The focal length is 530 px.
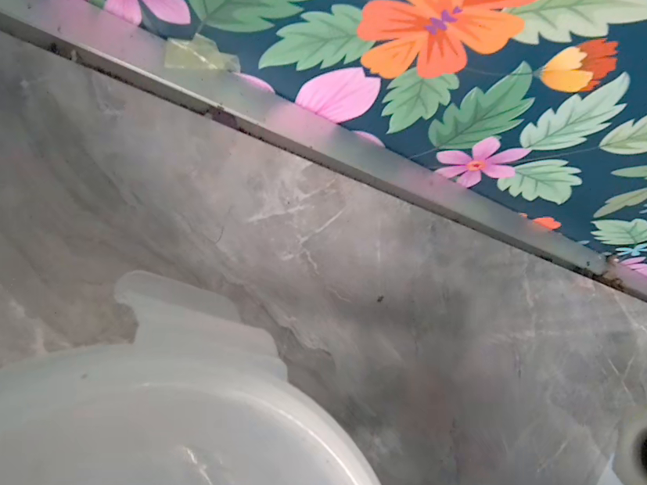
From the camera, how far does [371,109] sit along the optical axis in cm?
28.6

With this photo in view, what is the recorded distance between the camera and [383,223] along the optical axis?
26.6 centimetres

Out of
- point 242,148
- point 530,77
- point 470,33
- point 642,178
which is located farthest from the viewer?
point 642,178

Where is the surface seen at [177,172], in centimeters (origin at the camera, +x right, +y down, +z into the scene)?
(-5.6, -2.4, 19.5)

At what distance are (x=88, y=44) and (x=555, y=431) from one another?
0.328 metres

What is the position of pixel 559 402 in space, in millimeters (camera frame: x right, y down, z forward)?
(151, 98, 348)

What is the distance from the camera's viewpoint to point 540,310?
35.3cm

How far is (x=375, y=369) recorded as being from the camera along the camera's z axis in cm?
24.3

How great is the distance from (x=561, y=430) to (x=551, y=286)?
0.289ft

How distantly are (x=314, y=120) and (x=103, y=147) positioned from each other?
0.103m

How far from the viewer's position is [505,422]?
30.4 centimetres

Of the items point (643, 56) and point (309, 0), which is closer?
point (309, 0)

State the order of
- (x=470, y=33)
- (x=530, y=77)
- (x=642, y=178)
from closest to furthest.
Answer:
(x=470, y=33)
(x=530, y=77)
(x=642, y=178)

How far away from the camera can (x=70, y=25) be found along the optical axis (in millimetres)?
179

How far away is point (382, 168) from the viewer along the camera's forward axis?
0.273m

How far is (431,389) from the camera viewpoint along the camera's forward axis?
26.7cm

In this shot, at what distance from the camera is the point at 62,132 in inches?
6.69

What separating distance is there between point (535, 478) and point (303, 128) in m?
0.235

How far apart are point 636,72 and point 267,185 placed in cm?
19.4

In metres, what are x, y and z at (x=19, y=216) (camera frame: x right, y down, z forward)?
(-0.095, -0.007, 0.156)

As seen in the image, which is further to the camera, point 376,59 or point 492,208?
point 492,208

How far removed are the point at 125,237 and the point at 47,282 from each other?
0.030 m

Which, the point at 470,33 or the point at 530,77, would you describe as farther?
the point at 530,77
